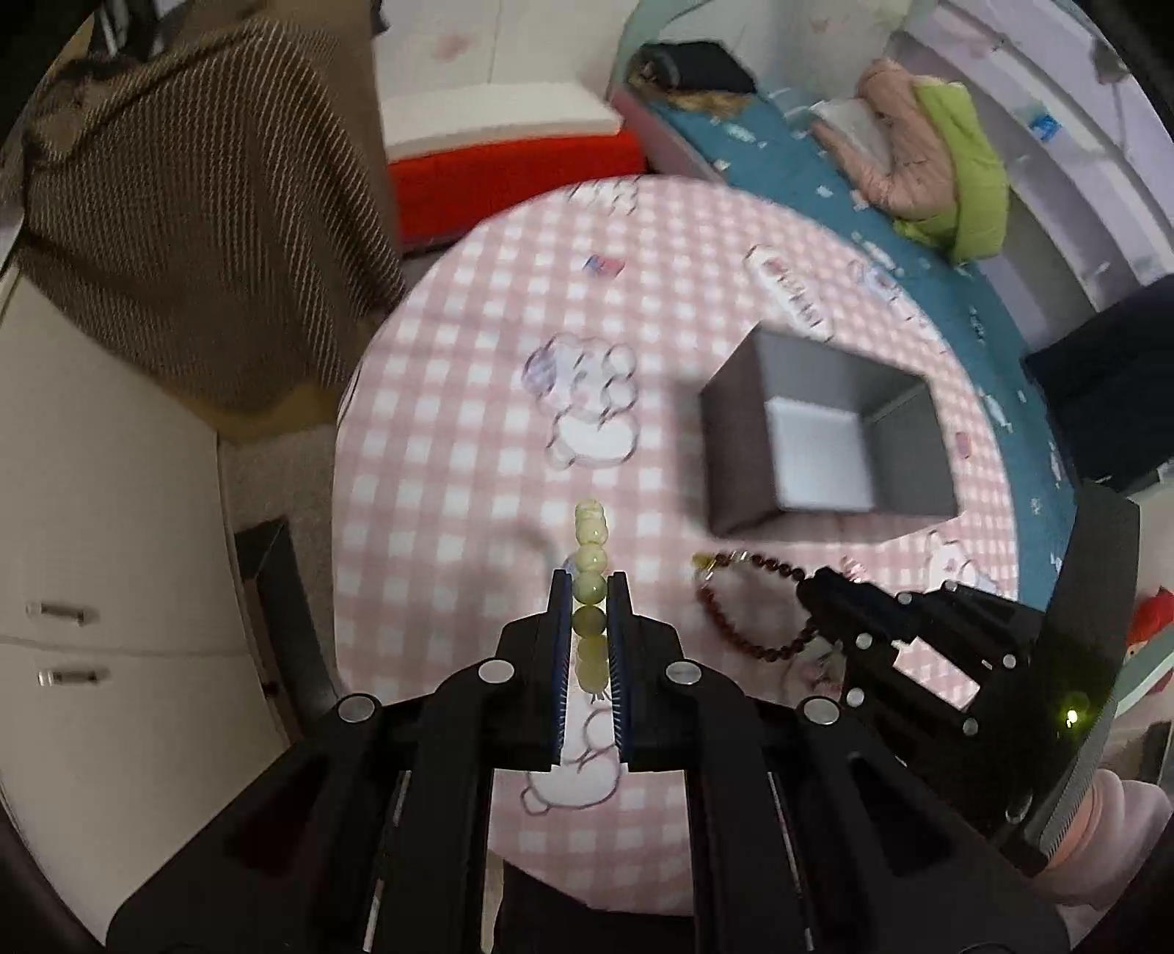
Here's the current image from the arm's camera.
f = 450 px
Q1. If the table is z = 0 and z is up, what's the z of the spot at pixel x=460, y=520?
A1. About 0.000 m

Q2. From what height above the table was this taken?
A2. About 0.214 m

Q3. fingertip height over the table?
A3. About 0.082 m

